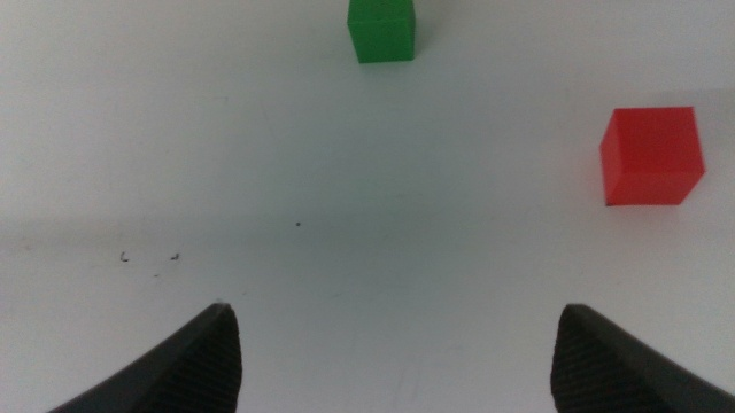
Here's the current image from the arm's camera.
To approach the green cube at (381, 18) from the side facing the red cube at (649, 148), do I come in from the right or left, in the camera view?
right
If the green cube at (381, 18) is going to bump into the red cube at (649, 148) by moving sideways, it has to move which way in the picture, right or left?
right
